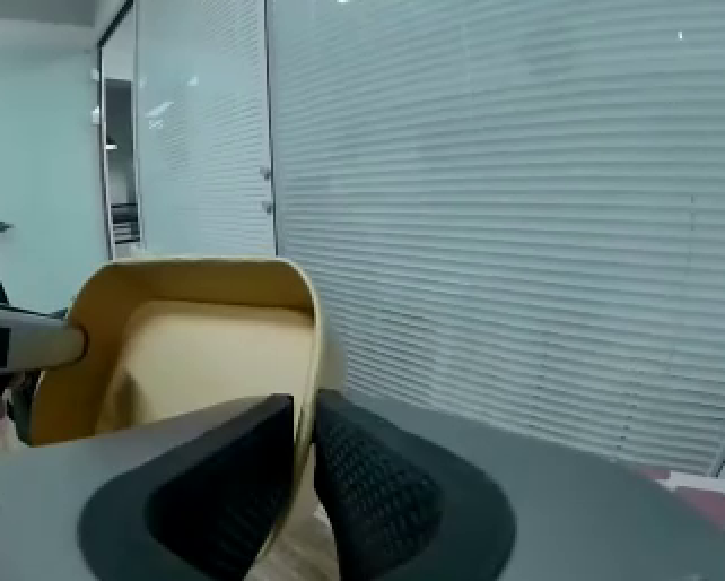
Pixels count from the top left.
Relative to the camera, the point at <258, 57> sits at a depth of 77.1 cm.
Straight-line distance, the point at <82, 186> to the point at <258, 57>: 196.1 cm.
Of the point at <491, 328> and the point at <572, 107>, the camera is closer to the point at <572, 107>.
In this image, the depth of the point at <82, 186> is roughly 180.8 cm.
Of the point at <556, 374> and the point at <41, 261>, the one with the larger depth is the point at <41, 261>.
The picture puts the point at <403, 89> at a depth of 59.4 cm.
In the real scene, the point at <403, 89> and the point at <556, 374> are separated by 60.3 cm, point to point.
